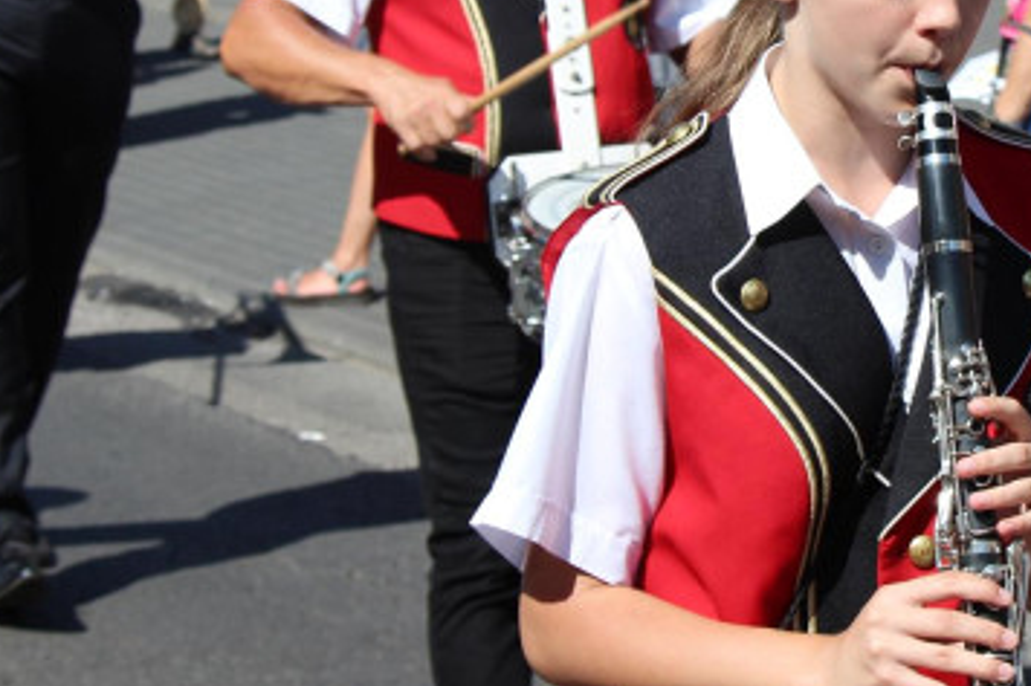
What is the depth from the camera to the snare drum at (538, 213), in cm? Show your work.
Edge pixels: (640, 143), (529, 338)
Actual size across the view ≈ 31.9 cm
Size in the image = √((640 - 529)² + (338 - 143)²) = 224 px
Focal length ≈ 3090 px
Depth = focal length × actual size / size in the image = 3090 × 31.9 / 224 = 440.0 cm
